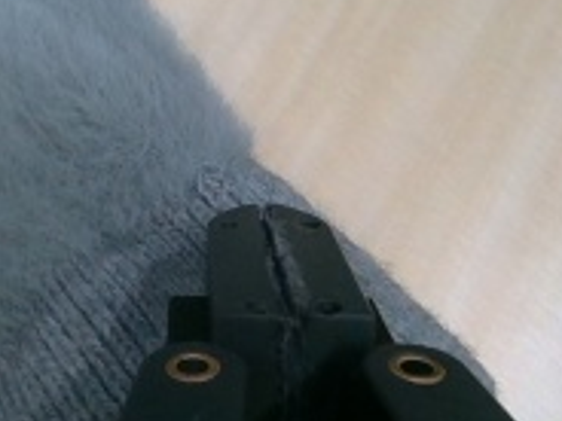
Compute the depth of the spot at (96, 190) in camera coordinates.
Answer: 0.125 m
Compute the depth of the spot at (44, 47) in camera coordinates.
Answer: 0.136 m
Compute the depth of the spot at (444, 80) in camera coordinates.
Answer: 0.175 m
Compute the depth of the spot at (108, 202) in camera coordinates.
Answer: 0.125 m
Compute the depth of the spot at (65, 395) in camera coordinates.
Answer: 0.098 m
